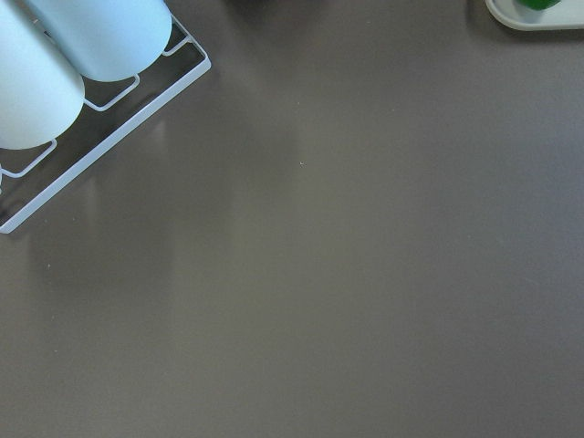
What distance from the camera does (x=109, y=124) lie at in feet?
1.169

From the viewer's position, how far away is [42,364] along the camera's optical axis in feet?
1.101

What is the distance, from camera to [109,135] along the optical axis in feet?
1.167

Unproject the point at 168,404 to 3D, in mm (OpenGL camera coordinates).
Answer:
(-96, -142, -328)

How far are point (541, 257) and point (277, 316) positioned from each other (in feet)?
0.694

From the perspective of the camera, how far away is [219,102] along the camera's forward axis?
360 millimetres

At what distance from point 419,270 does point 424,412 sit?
4.20 inches

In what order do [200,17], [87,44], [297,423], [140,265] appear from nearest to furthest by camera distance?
[87,44] → [297,423] → [140,265] → [200,17]

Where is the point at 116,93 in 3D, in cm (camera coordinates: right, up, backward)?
(-14.8, 10.8, -35.7)

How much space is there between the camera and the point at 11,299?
0.344 metres

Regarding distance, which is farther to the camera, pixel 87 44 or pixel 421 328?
pixel 421 328

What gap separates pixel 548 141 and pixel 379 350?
21.8 cm

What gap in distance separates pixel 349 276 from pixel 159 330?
157mm

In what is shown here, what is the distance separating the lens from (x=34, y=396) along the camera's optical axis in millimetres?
333

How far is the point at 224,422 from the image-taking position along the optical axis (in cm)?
32.5

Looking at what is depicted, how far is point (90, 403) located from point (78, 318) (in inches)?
2.64

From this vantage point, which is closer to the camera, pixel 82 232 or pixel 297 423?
pixel 297 423

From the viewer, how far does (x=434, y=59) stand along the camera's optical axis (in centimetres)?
35.8

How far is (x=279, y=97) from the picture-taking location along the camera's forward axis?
1.177ft

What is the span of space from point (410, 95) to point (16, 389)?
39.7cm

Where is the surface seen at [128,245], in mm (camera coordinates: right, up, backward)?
(-134, -20, -346)

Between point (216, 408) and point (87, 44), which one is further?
point (216, 408)

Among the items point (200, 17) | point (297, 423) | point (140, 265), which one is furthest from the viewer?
point (200, 17)
